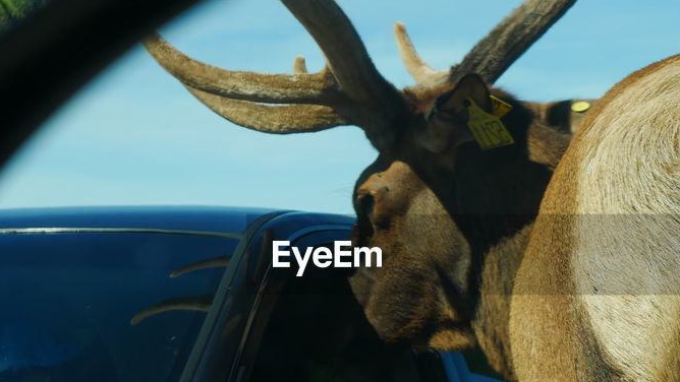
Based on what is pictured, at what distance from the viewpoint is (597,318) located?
221 cm

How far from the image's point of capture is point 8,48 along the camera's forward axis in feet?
6.19

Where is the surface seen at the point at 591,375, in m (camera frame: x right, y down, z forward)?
(0.49, 0.36, 2.24)

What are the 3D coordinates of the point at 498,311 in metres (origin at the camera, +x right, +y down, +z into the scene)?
(0.37, 0.28, 2.72)

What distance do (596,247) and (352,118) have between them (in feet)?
2.02

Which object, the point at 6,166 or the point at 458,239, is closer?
the point at 6,166

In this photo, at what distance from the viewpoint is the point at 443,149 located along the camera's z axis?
2.47 metres

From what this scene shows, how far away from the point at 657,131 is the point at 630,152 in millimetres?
63

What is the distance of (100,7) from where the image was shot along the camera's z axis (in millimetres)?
1894

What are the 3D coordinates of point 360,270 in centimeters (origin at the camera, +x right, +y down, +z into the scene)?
(5, 19, 280)

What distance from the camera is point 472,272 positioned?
2642 millimetres

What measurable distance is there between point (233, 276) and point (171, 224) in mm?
348

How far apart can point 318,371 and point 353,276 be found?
251 millimetres

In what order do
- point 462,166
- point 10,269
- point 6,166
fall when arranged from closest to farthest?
point 6,166 → point 462,166 → point 10,269

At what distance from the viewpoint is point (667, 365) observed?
6.83 ft

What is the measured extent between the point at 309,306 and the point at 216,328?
0.23 metres

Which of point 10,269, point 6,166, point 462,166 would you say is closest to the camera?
point 6,166

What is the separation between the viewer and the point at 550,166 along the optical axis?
2.48 metres

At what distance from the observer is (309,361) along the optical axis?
2.88m

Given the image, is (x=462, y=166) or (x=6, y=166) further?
(x=462, y=166)

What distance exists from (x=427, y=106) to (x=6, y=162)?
2.74 ft

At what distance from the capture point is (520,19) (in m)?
2.15
